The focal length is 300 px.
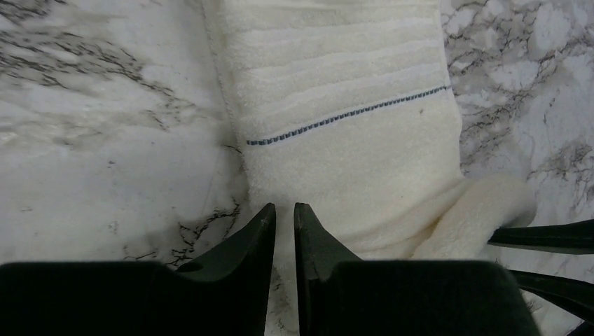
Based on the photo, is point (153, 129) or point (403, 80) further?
point (403, 80)

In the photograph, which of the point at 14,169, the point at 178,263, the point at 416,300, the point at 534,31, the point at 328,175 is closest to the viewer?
the point at 416,300

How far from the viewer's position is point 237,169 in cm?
15.6

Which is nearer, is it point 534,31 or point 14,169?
point 14,169

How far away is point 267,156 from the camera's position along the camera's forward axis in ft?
0.505

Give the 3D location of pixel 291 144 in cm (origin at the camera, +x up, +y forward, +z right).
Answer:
(1.4, 15.9, -0.5)

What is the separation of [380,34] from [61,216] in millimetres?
185

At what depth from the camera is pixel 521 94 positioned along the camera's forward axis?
0.889 ft

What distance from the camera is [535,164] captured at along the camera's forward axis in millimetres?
290

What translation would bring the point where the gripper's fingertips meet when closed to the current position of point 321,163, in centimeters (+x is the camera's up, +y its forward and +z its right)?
(2.3, 1.9, 1.9)

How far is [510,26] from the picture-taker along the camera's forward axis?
0.257 meters

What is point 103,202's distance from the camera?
5.11 inches

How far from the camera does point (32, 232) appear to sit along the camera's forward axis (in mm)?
119

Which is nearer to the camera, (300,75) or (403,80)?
(300,75)

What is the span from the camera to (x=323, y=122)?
16.6 centimetres

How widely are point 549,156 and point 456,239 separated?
0.215 m

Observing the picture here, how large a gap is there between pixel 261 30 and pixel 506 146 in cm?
23.7

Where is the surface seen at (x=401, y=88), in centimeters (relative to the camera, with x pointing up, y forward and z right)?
(5.2, 18.8, 6.3)

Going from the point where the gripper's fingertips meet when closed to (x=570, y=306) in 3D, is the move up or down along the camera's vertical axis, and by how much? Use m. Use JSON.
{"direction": "down", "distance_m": 0.054}

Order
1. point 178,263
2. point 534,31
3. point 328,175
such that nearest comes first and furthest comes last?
point 178,263 → point 328,175 → point 534,31

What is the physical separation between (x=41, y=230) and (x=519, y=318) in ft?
0.509

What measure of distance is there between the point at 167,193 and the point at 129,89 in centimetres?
4.9

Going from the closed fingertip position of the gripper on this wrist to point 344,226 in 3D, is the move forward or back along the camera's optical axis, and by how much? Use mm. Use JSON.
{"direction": "forward", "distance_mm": 28}

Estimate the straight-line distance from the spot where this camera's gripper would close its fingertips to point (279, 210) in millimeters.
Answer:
12

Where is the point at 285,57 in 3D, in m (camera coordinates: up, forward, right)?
(0.058, 0.154, -0.007)

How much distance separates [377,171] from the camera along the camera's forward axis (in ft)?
0.608

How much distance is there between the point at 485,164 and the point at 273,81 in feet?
0.657
